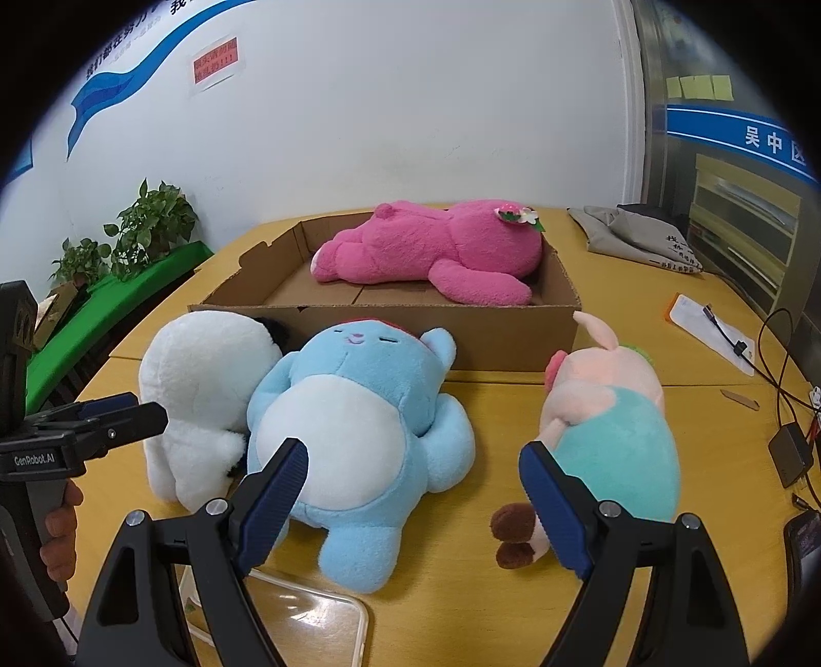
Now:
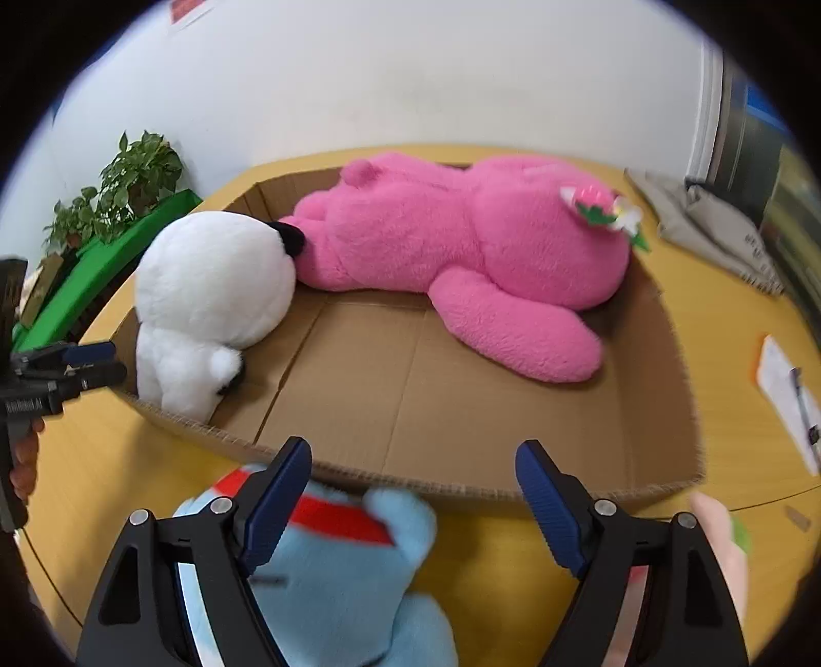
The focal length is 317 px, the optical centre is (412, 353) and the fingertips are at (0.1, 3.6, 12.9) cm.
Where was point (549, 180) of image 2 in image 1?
[490, 206]
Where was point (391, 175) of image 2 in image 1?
[403, 212]
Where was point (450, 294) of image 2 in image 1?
[440, 272]
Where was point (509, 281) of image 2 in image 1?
[472, 263]
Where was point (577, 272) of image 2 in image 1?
[508, 251]
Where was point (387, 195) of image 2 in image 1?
[402, 222]
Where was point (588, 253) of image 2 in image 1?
[512, 240]
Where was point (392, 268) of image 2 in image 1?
[407, 261]
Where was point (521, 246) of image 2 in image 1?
[475, 241]
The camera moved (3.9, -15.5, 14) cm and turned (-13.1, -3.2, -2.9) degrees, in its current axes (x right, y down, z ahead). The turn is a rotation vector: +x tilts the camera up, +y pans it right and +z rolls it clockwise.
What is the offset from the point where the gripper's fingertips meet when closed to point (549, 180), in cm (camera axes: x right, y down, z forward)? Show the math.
In image 1: (490, 206)
Lens distortion: large, but it mostly cancels out here
Without the rotation = (490, 206) rotated by (13.1, 3.2, 2.9) degrees = (533, 107)
Shift in y = 107 - 180 = -73 px
Pixels from centre = 107 - 353 = -246 px
Depth = (focal length · move down - pixels from centre · move ahead) / shift = (317 · (-15.5) - (-246) · 14) / (-73) = (-4913.5 - (-3444)) / (-73) = -1469.5 / (-73) = 20.1 cm
Right of the camera ≈ 10.6 cm
Down from the camera ≈ -13.4 cm
From the fingertips = (right, down, depth) - fingertips = (10.6, -13.4, 20.1) - (0.1, 3.6, 12.9) = (10.5, -17.0, 7.2) cm
Between the fingers? no
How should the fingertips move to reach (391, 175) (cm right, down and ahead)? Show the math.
In image 1: (403, 212)
Lens distortion: large, but it mostly cancels out here
Without the rotation = (403, 212) rotated by (13.1, 3.2, 2.9) degrees = (431, 113)
Shift in y = 113 - 175 = -62 px
Pixels from centre = 113 - 353 = -240 px
Depth = (focal length · move down - pixels from centre · move ahead) / shift = (317 · (-15.5) - (-240) · 14) / (-62) = (-4913.5 - (-3360)) / (-62) = -1553.5 / (-62) = 25.1 cm
Right of the camera ≈ -1.9 cm
Down from the camera ≈ -16.0 cm
From the fingertips = (right, down, depth) - fingertips = (-1.9, -16.0, 25.1) - (0.1, 3.6, 12.9) = (-2.0, -19.6, 12.2) cm
Between the fingers? no
